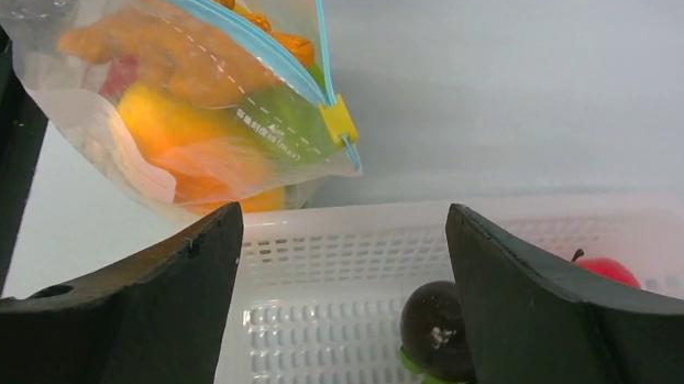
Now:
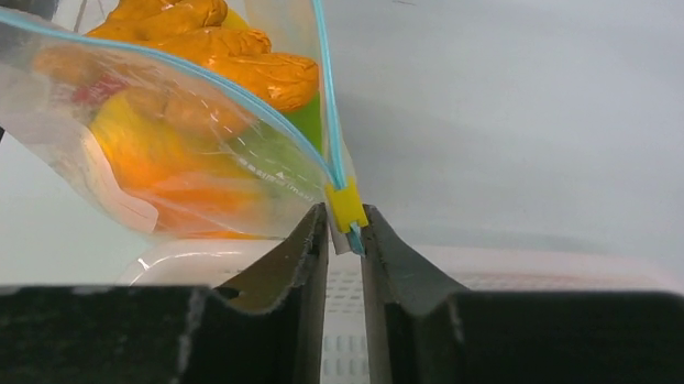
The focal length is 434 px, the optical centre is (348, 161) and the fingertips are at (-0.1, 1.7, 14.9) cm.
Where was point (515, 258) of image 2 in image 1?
[522, 204]
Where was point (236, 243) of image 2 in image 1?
[265, 214]
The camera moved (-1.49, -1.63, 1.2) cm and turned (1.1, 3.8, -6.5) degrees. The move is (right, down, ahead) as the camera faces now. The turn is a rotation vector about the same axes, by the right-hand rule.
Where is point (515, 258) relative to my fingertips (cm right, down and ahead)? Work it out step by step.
Same point in image 1: (522, 204)
Lens distortion: small
Without the rotation = (522, 204) rotated by (-1.1, -3.8, 6.5) degrees = (484, 229)
Parallax in x = 484 - 515 = -31 px
Pixels from centre = 484 - 348 = 136 px
Depth = (focal length × move right - pixels from centre × move ahead) / parallax = (434 × (-1.49) - 136 × 1.2) / (-31) = (-646.66 - 163.2) / (-31) = -809.86 / (-31) = 26.1 cm
Right of the camera = (x - centre x) × depth / focal length = (515 - 348) × 26.1 / 434 = 10.0 cm
Down from the camera = (y - centre y) × depth / focal length = (258 - 161) × 26.1 / 434 = 5.8 cm
From the fingertips = (right, down, depth) - fingertips = (10.0, 5.8, 26.1) - (-0.1, 1.7, 14.9) = (10.1, 4.1, 11.2) cm
If I closed now, would that point be between the fingertips? no
